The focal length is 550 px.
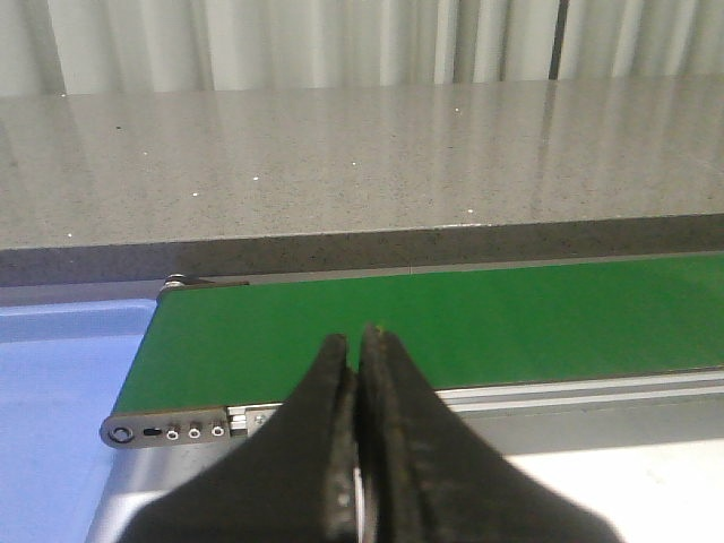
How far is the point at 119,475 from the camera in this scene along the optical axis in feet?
1.288

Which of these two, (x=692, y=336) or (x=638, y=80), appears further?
(x=638, y=80)

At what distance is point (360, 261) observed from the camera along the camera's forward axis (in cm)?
54.9

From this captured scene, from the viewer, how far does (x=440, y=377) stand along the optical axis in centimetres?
38.6

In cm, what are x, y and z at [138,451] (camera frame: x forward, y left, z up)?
(41.8, 16.8, -15.4)

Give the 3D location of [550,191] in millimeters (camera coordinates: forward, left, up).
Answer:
(607, -204, 60)

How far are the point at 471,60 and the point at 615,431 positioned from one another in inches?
34.21

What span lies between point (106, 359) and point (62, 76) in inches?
29.66

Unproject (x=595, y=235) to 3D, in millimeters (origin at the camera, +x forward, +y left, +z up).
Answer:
(554, -231, 11)

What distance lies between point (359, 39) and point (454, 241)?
677 millimetres

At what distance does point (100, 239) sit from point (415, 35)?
0.784 metres

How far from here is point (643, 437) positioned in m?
0.427

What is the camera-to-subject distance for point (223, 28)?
3.362ft

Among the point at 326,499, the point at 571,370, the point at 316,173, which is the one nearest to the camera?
the point at 326,499

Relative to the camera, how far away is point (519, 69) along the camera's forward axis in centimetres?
113.1

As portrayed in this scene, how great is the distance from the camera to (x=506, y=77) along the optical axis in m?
1.148

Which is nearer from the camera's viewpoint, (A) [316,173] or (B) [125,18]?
(A) [316,173]

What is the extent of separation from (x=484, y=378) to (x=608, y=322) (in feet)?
0.400

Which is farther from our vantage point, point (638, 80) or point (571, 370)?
point (638, 80)

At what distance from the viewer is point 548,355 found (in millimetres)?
403

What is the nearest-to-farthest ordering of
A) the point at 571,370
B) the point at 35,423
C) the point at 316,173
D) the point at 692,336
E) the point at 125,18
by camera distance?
the point at 571,370 → the point at 692,336 → the point at 35,423 → the point at 316,173 → the point at 125,18

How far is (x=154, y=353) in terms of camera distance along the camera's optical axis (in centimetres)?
41.7

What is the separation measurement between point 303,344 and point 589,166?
440 millimetres
